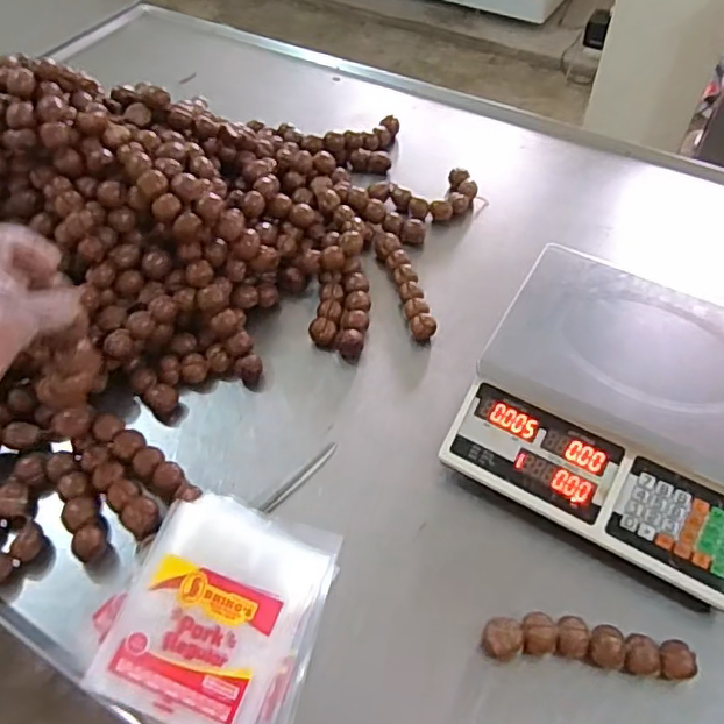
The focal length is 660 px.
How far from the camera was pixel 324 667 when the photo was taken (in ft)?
2.178

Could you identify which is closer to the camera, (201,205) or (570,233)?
(201,205)

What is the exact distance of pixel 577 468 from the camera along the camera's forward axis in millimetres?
717

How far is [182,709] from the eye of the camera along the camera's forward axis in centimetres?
63.4

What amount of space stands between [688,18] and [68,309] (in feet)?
6.364

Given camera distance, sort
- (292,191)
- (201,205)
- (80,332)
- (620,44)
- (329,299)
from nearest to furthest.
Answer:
(80,332), (201,205), (329,299), (292,191), (620,44)

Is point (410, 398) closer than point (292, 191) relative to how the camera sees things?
Yes

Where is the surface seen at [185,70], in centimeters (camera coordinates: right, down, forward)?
(-37.5, -61.9, 135.4)

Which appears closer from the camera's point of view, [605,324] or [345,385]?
[605,324]

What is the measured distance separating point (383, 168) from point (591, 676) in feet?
2.608

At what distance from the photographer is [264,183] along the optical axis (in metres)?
0.942

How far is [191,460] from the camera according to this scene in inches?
31.55

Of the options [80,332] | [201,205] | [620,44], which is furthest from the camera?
[620,44]

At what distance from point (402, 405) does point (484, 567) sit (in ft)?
0.721

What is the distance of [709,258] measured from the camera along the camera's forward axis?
3.292 feet

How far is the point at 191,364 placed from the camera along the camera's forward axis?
0.849m

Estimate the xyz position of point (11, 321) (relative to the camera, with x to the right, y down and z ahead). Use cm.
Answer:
(-26.9, -3.2, 50.8)

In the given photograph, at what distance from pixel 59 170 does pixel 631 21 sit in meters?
1.784

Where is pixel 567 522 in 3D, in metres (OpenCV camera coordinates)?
(0.215, 0.165, 0.713)

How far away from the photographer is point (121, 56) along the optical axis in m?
1.387

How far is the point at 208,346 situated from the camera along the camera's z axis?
34.49 inches

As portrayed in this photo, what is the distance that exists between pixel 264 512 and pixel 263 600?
0.311ft

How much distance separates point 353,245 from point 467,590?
1.548ft
